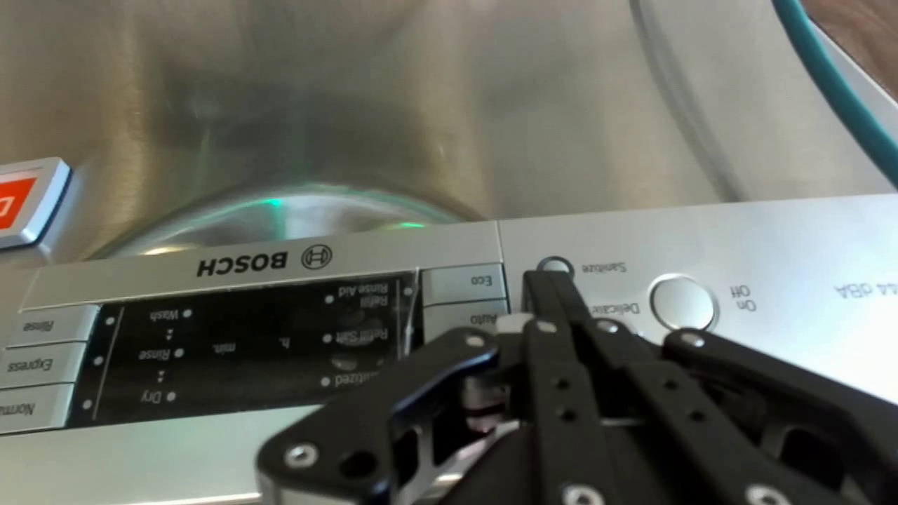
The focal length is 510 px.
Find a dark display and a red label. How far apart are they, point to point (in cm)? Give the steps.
Dark display: at (213, 353), depth ≈ 17.9 cm
Red label: at (17, 188), depth ≈ 24.5 cm
Difference across the image ≈ 14.0 cm
Depth difference = 24.5 − 17.9 = 6.6 cm
Total distance = √(difference across the image² + depth difference²) = √(14.0² + 6.6²) = 15.5 cm
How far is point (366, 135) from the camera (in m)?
0.270
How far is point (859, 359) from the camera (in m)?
0.163
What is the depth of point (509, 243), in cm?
19.6
